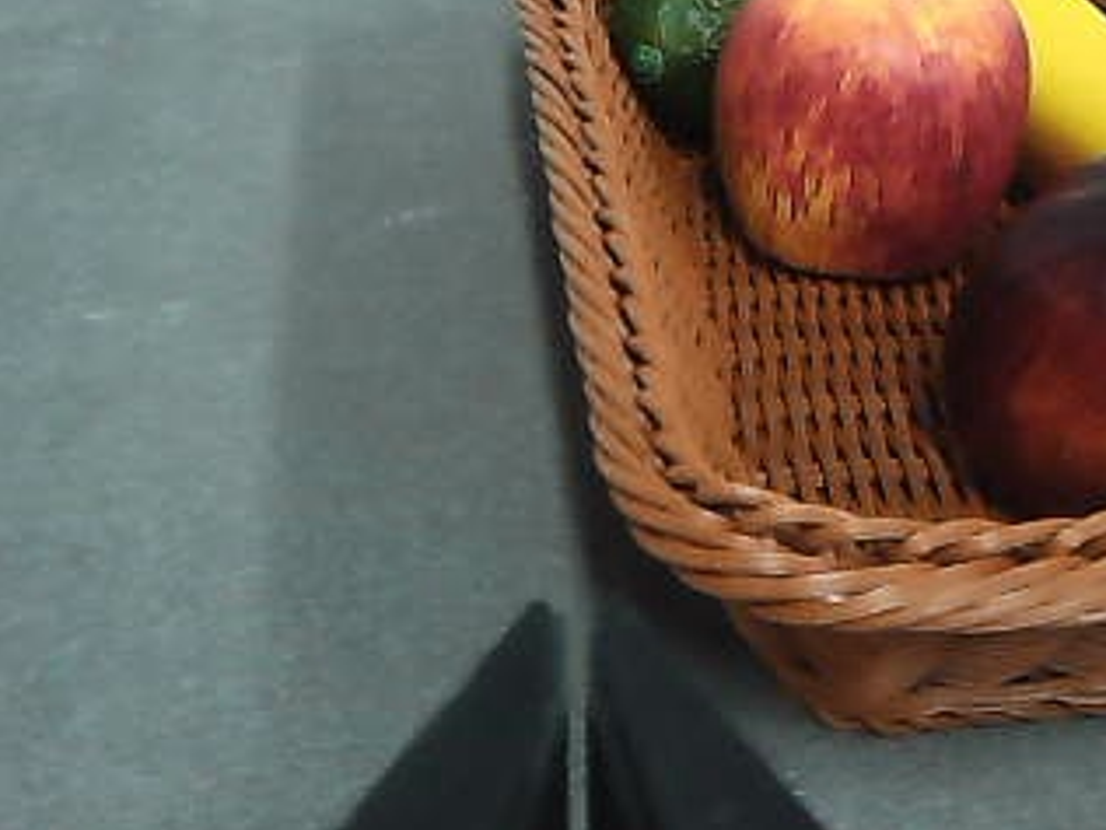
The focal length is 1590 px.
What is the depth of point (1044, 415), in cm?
27.4
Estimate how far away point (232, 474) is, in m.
0.321
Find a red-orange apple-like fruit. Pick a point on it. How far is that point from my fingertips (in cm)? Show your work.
Where the fingertips would meet: pixel (592, 647), depth ≈ 12.3 cm
Red-orange apple-like fruit: pixel (876, 61), depth ≈ 32.9 cm
Ahead = object depth - fingertip depth = 32.9 - 12.3 = 20.6 cm
Right of the fingertips ≈ 6.0 cm
Down from the fingertips ≈ -7.2 cm
Straight-line distance = √(ahead² + right² + down²) = √(20.6² + 6.0² + (-7.2)²) = 22.6 cm
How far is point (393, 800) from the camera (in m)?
0.091
